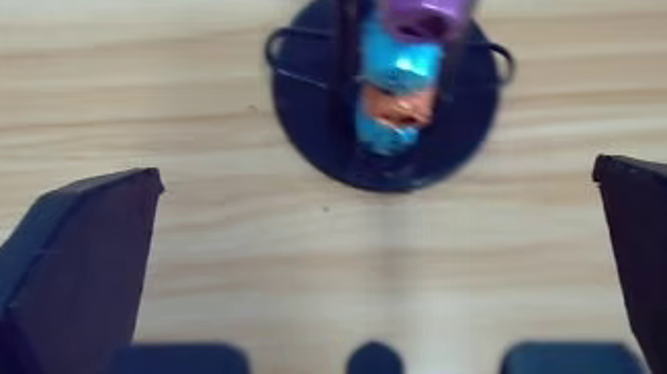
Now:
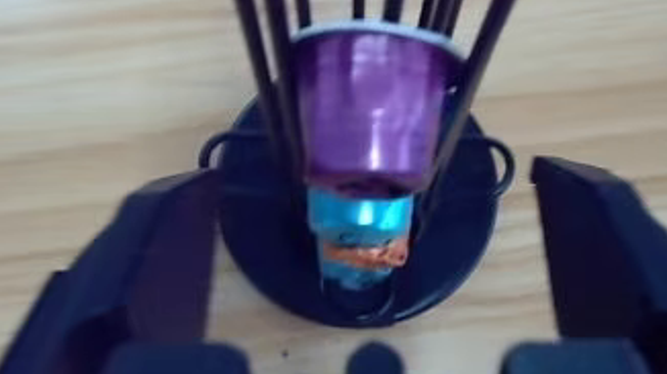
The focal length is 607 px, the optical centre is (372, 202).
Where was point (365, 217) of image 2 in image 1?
[408, 63]
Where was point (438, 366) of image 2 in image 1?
[443, 222]
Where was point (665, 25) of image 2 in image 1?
out of view
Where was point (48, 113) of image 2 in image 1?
[134, 10]
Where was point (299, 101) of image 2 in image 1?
out of view
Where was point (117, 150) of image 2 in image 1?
[191, 42]
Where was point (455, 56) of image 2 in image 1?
out of view
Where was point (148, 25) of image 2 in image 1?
out of view
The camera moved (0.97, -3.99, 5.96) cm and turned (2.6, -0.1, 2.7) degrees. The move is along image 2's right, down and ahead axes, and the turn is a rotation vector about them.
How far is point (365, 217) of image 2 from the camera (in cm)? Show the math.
Match in image 1: (408, 63)
Lens distortion: small
Without the rotation = (408, 63) rotated by (-2.6, 0.1, -2.7) degrees = (403, 90)
Shift in y = 90 − 217 = -127 px
Pixels from centre = 90 − 202 = -112 px
Depth = (focal length × move down − pixels from centre × move ahead) ÷ shift = (607 × (-3.99) − (-112) × 5.96) ÷ (-127) = (-2421.93 − (-667.52)) ÷ (-127) = -1754.41 ÷ (-127) = 13.8 cm
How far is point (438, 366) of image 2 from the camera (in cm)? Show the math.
Match in image 1: (443, 222)
Lens distortion: small
Without the rotation = (443, 222) rotated by (-2.6, 0.1, -2.7) degrees = (446, 246)
Shift in y = 246 − 366 = -120 px
Pixels from centre = 246 − 202 = 44 px
Depth = (focal length × move down − pixels from centre × move ahead) ÷ shift = (607 × (-3.99) − 44 × 5.96) ÷ (-120) = (-2421.93 − 262.24) ÷ (-120) = -2684.17 ÷ (-120) = 22.4 cm
